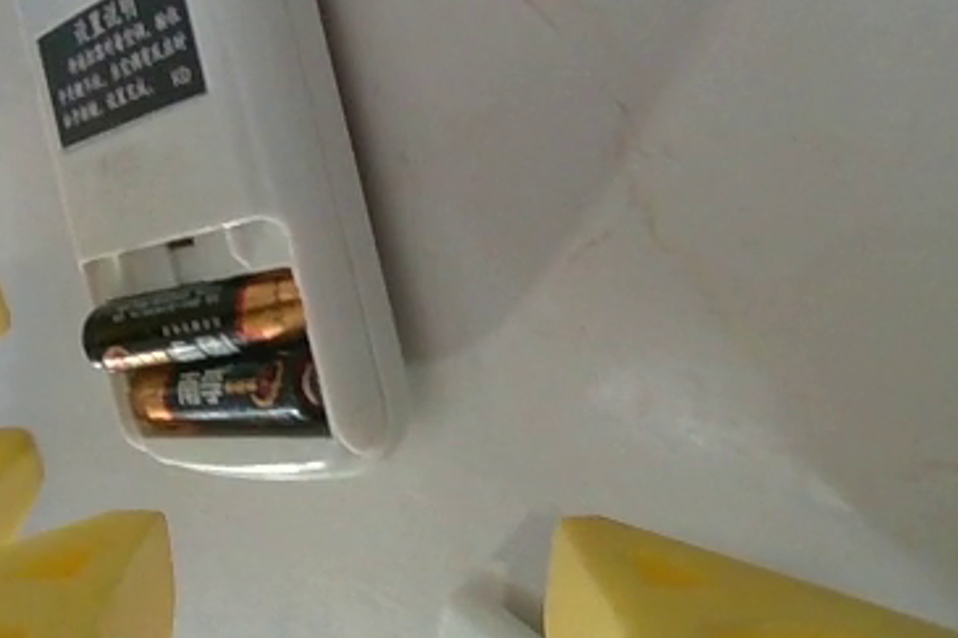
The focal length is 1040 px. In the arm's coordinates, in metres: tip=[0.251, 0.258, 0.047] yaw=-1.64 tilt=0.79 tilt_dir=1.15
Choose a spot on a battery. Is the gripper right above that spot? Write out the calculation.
Battery: at (190, 324)
Going straight down, the gripper lands at: (580, 434)
Offset right in the image ≈ -0.050 m
Offset up in the image ≈ 0.006 m
Image right, in the arm's axes = (cos(yaw), sin(yaw)) = (cos(-1.64), sin(-1.64)) = (-0.069, -0.998)
Image up, in the arm's axes = (-sin(yaw), cos(yaw)) = (0.998, -0.069)
Move = offset right × image right + offset up × image up = -0.050 × (-0.069, -0.998) + 0.006 × (0.998, -0.069) = (0.009, 0.049) m
Target = tip + move = (0.251, 0.258) + (0.009, 0.049) = (0.260, 0.307) m
Length of the move = √(0.009² + 0.049²) = 0.050 m
Lined up (within 0.02 m)? 0.050 ≥ 0.02, so no
